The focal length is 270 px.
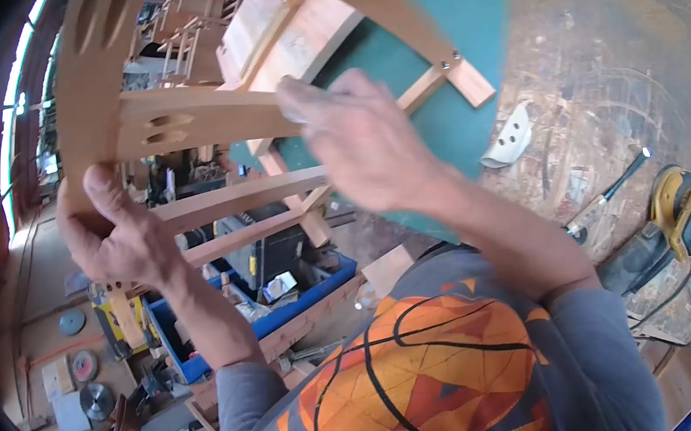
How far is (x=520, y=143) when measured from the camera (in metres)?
0.331

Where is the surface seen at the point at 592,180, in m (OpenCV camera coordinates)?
(0.385, -0.062, 0.285)

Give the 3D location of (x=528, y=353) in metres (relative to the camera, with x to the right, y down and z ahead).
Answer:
(0.128, 0.099, 0.140)

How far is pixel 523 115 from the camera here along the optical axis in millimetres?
329

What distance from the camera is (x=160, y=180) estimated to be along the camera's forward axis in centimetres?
173.9

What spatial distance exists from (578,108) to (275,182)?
48.0cm

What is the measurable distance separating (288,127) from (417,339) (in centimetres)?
23.6

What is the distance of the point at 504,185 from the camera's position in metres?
0.381

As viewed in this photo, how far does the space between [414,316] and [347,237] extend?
139.2 centimetres

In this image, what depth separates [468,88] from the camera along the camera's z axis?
32.3 centimetres

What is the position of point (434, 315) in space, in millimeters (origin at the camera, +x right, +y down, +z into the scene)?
(101, 116, 283)

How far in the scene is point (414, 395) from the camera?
0.162 metres

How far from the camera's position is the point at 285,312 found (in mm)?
1159

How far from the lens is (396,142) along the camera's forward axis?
183mm

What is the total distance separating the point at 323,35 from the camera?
374mm

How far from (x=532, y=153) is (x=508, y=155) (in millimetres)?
62
